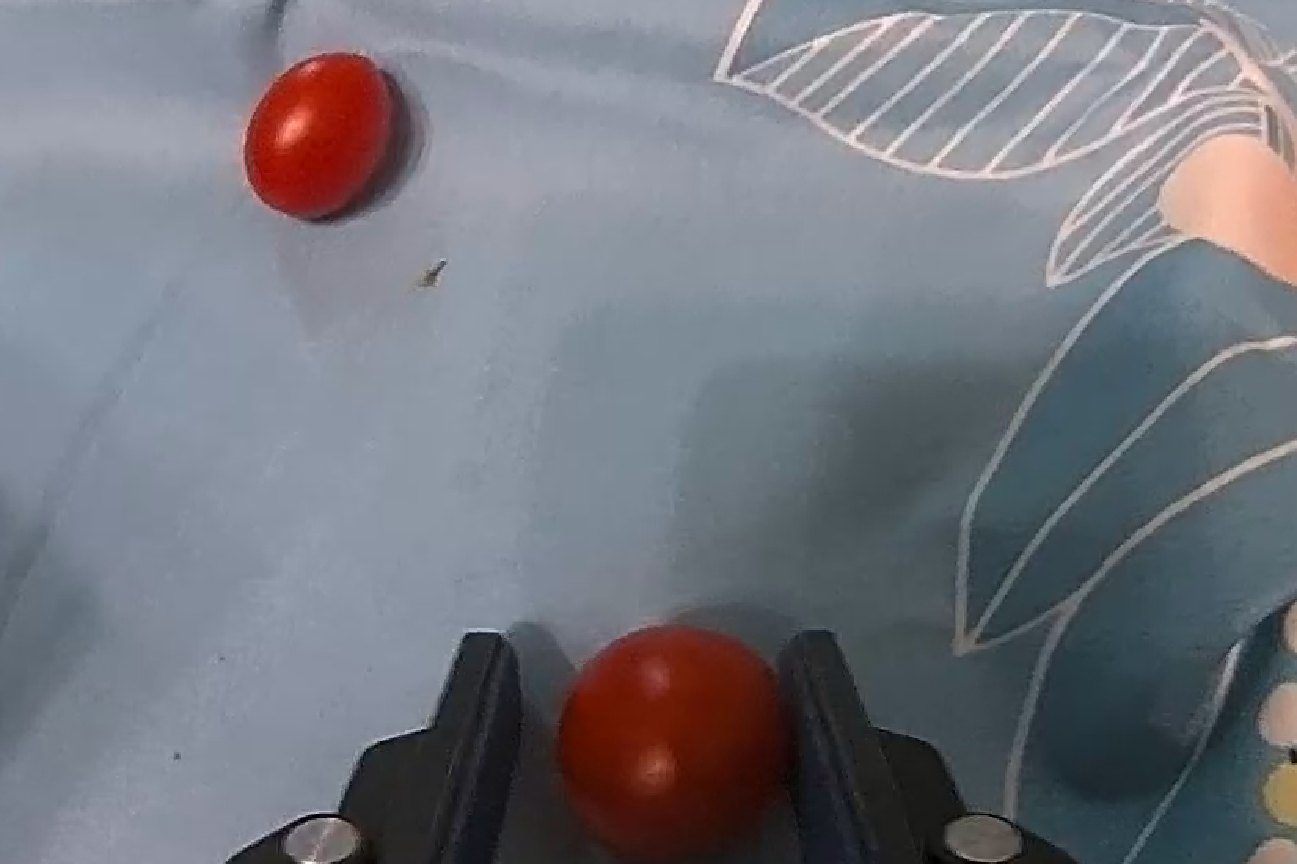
<question>Width of the red tomato at pixel [674, 746] greater than 0.05 meters? Write 1 for yes and 0 for no.</question>
<answer>0</answer>
<question>Compare the depth of the red tomato at pixel [674, 746] and the blue cloth at pixel [1015, 194]. Which is farther?</question>
<answer>The blue cloth</answer>
